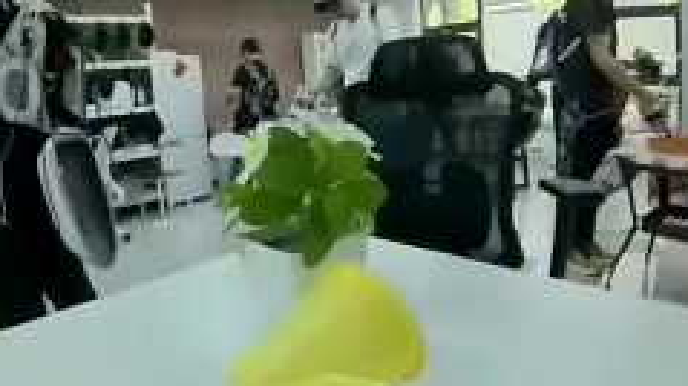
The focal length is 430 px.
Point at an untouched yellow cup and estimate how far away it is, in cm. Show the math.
Location: (349, 326)
Endpoints: (258, 344), (413, 314)
Apparent span = sqrt((413 - 258)**2 + (344 - 314)**2) = 158 px
Physical span ~ 7.3 cm
Depth = focal length * physical span / apparent span = 430 * 7.3 / 158 = 19.9 cm
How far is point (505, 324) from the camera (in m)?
0.290
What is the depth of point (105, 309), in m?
0.344
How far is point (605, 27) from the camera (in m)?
1.681
